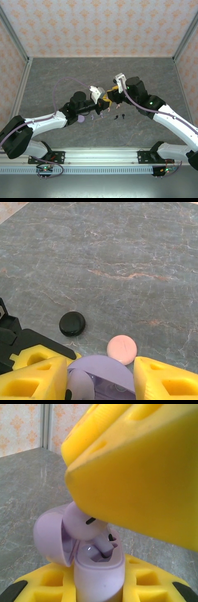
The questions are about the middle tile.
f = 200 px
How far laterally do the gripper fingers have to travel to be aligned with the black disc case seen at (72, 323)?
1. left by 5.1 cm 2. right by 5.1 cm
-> 1
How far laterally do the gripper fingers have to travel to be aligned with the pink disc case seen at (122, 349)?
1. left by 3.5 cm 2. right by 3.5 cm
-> 2
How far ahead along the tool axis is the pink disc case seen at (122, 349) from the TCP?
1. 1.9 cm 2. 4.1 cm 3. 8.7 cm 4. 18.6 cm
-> 4
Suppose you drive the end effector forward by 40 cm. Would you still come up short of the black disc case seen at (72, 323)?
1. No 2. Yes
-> 1
